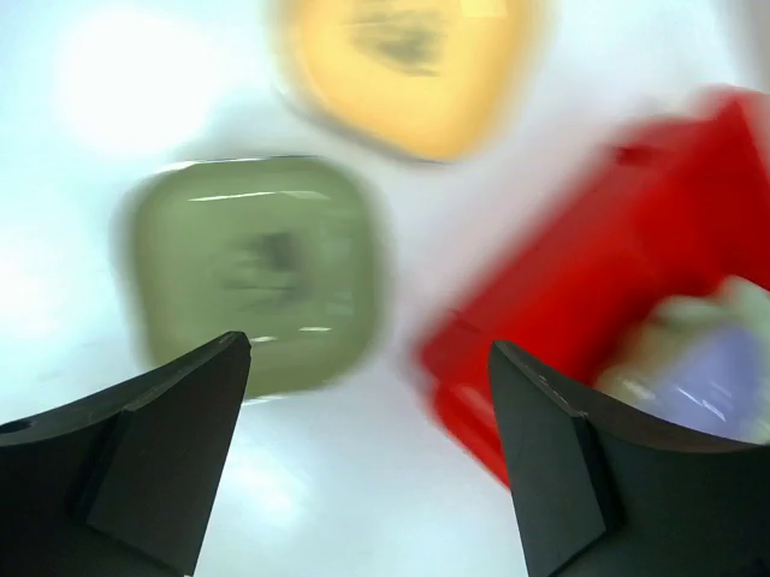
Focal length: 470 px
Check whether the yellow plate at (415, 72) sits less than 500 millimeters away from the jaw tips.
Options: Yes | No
Yes
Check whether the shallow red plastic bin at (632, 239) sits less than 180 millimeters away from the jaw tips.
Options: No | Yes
No
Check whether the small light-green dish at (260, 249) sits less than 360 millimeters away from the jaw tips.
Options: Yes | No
Yes
